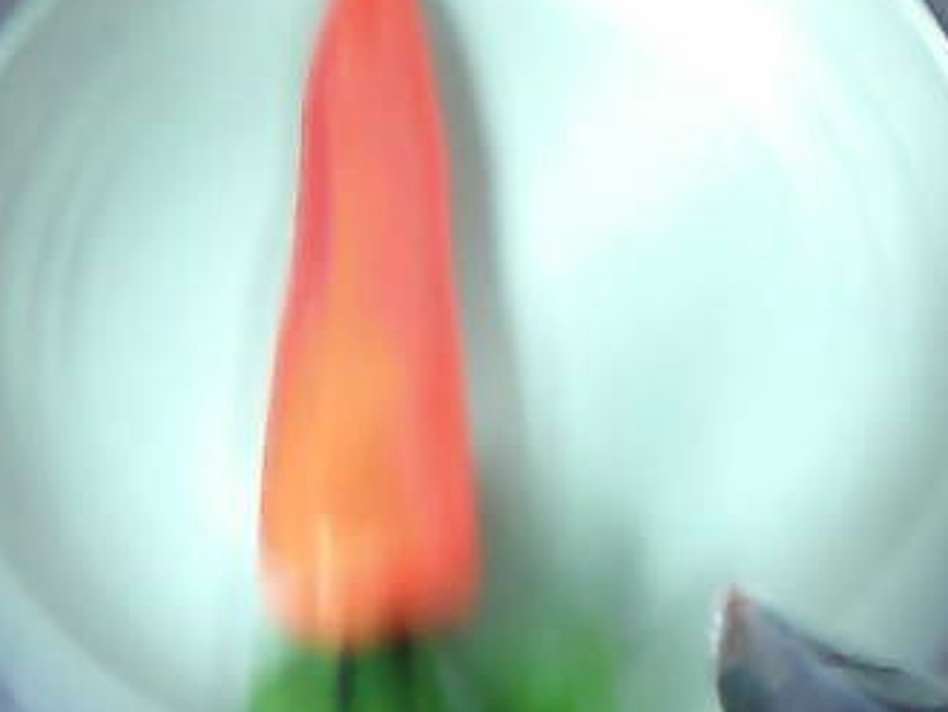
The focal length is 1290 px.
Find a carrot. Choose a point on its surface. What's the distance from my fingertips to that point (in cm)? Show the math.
Where the fingertips would meet: pixel (288, 622), depth ~ 13.4 cm
Carrot: pixel (366, 478), depth ~ 21.3 cm
Forward = object depth - fingertip depth = 21.3 - 13.4 = 7.9 cm
Right of the fingertips ~ 1.3 cm
Down from the fingertips ~ -0.8 cm
Total distance = sqrt(forward**2 + right**2 + down**2) = sqrt(7.9**2 + 1.3**2 + (-0.8)**2) = 8.0 cm
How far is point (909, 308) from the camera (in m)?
0.23
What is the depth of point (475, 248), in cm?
25.3
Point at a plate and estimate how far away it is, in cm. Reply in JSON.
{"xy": [748, 274], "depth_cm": 24.0}
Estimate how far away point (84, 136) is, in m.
0.27
